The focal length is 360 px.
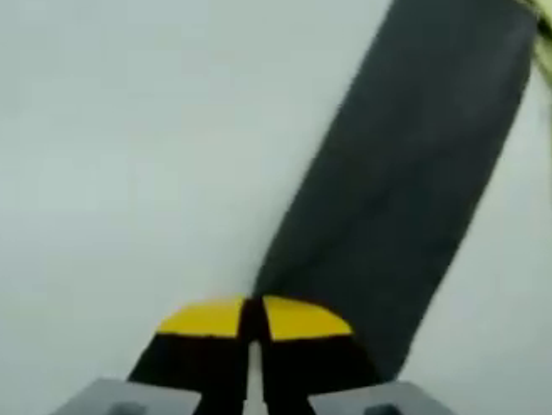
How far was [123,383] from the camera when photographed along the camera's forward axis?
0.219 ft

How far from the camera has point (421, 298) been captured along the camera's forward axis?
0.158 m

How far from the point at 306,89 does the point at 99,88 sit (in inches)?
4.41

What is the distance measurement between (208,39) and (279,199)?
100 millimetres

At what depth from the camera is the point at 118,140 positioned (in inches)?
6.35

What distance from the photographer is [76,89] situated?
0.541 ft

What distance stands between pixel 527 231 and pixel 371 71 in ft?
0.449

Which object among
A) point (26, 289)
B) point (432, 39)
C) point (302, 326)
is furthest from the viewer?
point (432, 39)

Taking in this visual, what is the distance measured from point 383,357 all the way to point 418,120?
12.2 cm

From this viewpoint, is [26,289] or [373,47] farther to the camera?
[373,47]

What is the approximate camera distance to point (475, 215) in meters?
0.175

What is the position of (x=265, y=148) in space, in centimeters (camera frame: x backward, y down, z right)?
(-17.0, -2.8, -0.5)

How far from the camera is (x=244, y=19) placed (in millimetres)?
190

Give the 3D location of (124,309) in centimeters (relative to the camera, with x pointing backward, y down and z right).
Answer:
(-14.2, 4.7, -6.4)

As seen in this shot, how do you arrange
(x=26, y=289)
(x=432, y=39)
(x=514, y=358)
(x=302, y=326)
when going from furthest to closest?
(x=432, y=39), (x=514, y=358), (x=26, y=289), (x=302, y=326)

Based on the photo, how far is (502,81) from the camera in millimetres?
200

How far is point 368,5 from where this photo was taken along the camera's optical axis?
20.7 cm

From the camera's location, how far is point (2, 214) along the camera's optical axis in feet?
0.468

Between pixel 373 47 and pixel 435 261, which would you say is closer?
pixel 435 261

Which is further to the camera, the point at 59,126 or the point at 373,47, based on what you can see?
the point at 373,47

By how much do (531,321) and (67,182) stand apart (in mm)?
263

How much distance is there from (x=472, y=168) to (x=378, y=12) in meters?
0.119

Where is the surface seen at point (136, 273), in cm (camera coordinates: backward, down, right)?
(-14.7, 3.0, -6.0)
